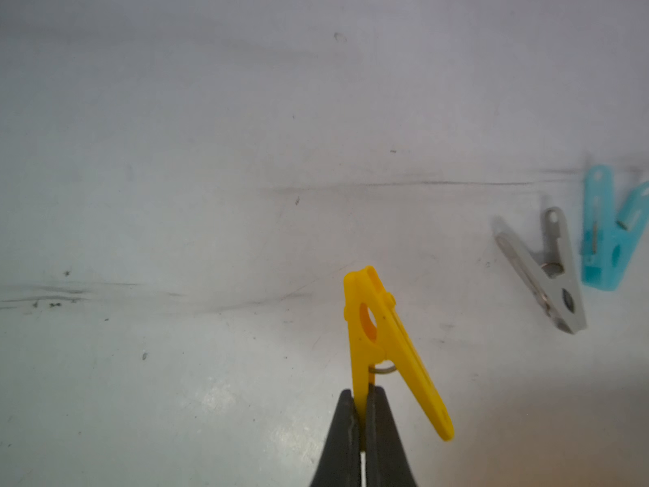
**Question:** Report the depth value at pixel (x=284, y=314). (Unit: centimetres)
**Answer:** 13.3 centimetres

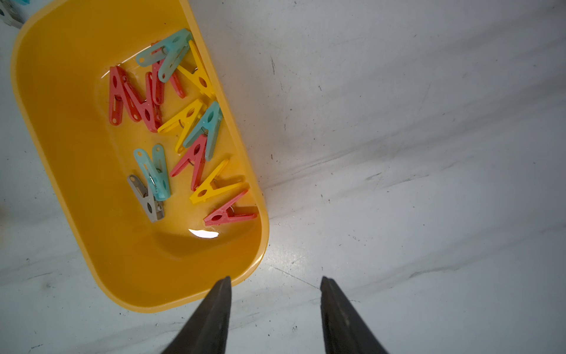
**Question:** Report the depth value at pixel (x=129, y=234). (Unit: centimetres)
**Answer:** 20.9 centimetres

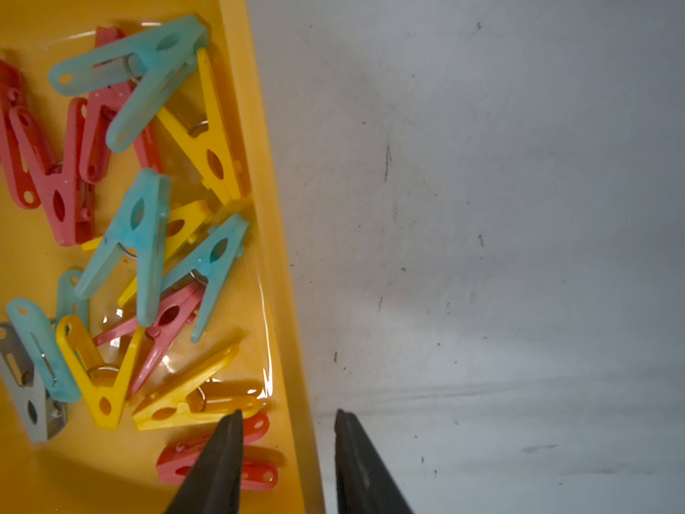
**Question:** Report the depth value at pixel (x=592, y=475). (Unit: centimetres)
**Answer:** 17.4 centimetres

